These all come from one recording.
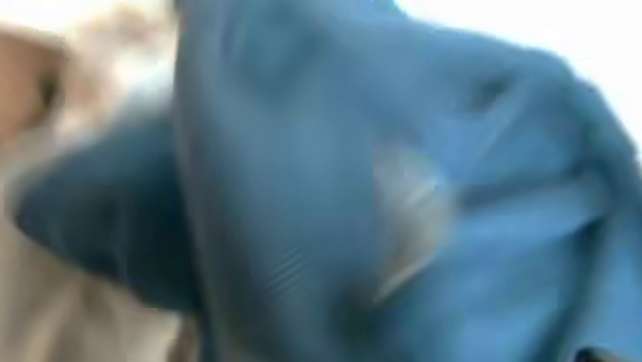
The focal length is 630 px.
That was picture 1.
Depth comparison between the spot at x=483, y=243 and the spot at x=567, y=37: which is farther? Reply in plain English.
Between the spot at x=483, y=243 and the spot at x=567, y=37, the one lying at greater depth is the spot at x=567, y=37.
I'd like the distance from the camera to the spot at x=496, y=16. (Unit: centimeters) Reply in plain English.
From the lens, the spot at x=496, y=16 is about 32.4 centimeters away.
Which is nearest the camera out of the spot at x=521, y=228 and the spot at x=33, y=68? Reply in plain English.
The spot at x=521, y=228 and the spot at x=33, y=68 differ in depth, and the closer of them is the spot at x=521, y=228.
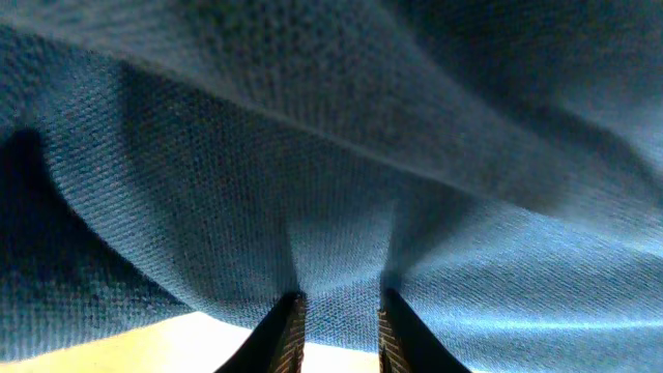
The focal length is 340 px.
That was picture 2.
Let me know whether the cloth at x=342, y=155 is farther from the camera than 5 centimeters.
Yes.
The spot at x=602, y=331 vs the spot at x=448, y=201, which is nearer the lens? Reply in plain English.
From the camera's viewpoint, the closer of the spot at x=602, y=331 and the spot at x=448, y=201 is the spot at x=448, y=201.
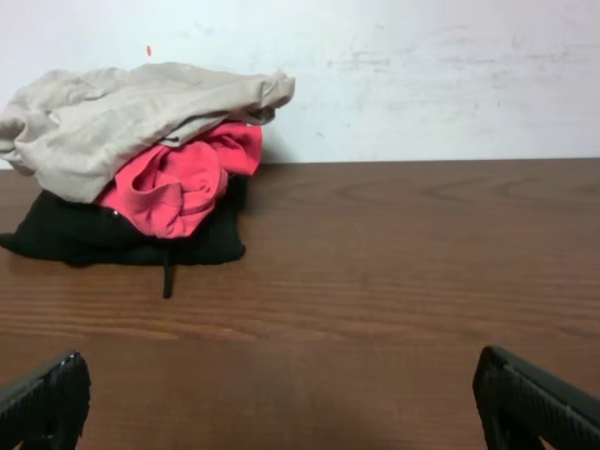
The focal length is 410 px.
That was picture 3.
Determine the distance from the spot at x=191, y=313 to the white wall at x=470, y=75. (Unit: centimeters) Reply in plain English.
The white wall at x=470, y=75 lies at a distance from the spot at x=191, y=313 of about 47.8 centimeters.
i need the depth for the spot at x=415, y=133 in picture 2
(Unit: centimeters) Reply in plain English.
The spot at x=415, y=133 in picture 2 lies at roughly 7.0 centimeters from the camera.
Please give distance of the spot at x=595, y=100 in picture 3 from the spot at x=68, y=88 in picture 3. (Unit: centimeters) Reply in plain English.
The real-world distance between the spot at x=595, y=100 in picture 3 and the spot at x=68, y=88 in picture 3 is approximately 66.7 centimeters.
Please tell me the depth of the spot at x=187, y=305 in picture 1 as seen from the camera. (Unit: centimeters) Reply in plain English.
The range from the camera to the spot at x=187, y=305 in picture 1 is 15.2 centimeters.
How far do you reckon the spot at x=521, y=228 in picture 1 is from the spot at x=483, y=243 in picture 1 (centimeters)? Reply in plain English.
The direct distance between the spot at x=521, y=228 in picture 1 and the spot at x=483, y=243 in picture 1 works out to 1.6 centimeters.
